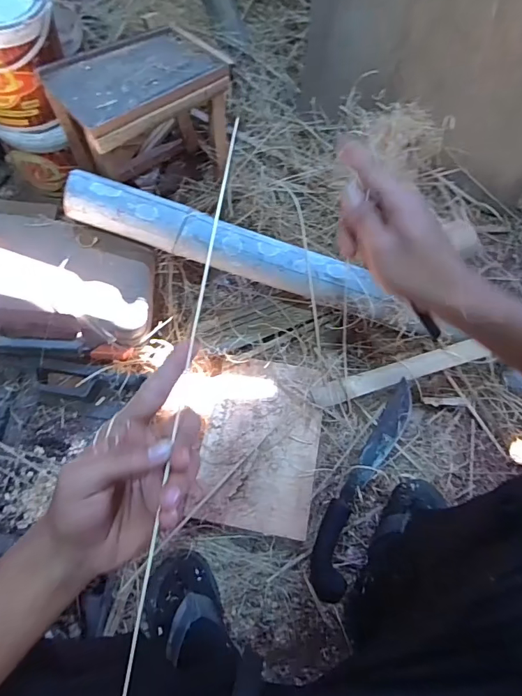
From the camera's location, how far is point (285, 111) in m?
0.89

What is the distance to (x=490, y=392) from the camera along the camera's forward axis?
0.80m

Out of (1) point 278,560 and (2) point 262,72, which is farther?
(2) point 262,72

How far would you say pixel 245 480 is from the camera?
691mm

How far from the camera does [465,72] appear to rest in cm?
80.2

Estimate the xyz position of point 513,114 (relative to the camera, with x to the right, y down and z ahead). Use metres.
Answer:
(0.487, -0.449, 0.829)

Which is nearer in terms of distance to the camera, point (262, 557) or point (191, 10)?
point (262, 557)

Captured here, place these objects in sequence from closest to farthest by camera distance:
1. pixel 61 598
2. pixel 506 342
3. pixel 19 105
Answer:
pixel 61 598 < pixel 506 342 < pixel 19 105

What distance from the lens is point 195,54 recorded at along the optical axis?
28.96 inches

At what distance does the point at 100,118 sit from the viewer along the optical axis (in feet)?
2.10

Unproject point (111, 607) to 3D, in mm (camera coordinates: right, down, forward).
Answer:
(-217, 376, 624)

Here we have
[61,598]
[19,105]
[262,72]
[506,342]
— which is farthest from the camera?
[262,72]

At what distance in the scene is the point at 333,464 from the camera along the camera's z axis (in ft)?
2.40

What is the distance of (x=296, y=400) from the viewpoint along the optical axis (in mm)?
751

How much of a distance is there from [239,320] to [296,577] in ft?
1.46

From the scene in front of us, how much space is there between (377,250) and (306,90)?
70.1 cm

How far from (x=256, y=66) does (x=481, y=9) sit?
434 mm

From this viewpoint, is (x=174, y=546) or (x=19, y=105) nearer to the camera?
(x=174, y=546)

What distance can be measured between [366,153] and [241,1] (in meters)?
0.59

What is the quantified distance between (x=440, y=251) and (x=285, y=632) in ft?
1.94

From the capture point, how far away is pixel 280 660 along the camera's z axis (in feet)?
2.04

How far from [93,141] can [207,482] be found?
1.815 ft

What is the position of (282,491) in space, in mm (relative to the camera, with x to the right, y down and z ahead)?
(34, 229, 688)
